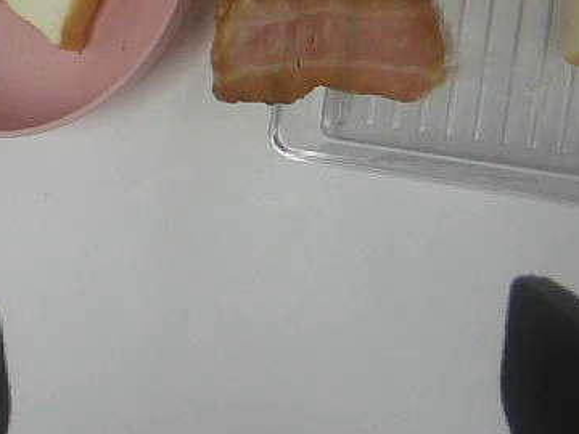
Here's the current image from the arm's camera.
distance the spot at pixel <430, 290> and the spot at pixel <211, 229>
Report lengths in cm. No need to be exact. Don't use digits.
Ten centimetres

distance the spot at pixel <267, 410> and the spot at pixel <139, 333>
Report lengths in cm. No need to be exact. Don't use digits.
Seven centimetres

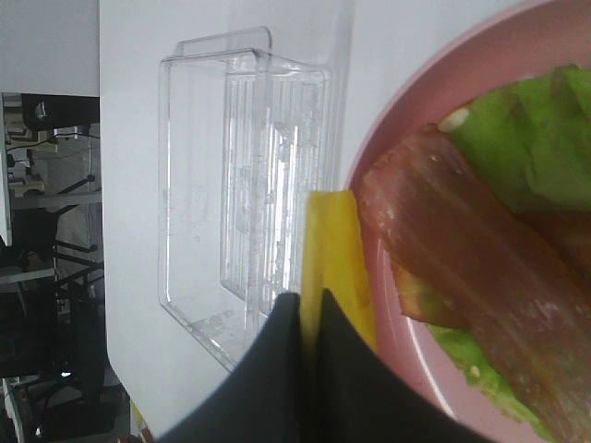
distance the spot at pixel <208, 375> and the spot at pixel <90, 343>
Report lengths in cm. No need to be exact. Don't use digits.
Two hundred thirteen centimetres

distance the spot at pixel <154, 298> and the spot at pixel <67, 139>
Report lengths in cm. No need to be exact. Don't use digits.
Four hundred eighteen centimetres

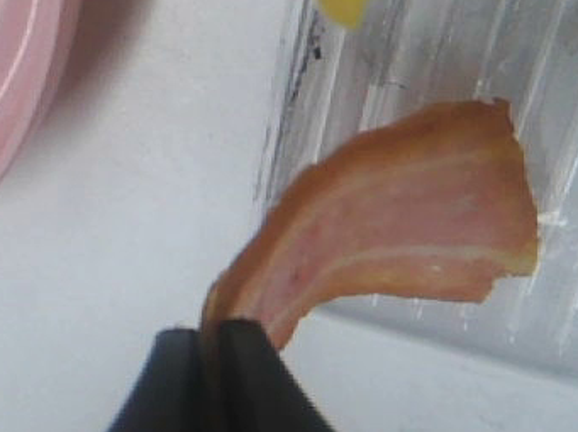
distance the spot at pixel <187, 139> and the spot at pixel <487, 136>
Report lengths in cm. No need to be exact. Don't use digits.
Seven centimetres

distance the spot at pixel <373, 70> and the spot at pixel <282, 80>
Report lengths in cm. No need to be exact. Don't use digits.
Two centimetres

